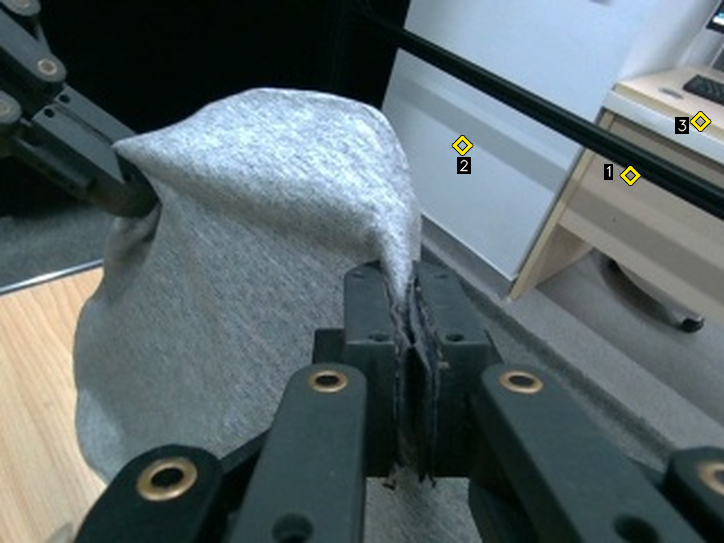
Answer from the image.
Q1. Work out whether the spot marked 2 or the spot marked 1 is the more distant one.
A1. The spot marked 2 is more distant.

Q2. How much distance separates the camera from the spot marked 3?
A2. The spot marked 3 sits about 3.7 feet away.

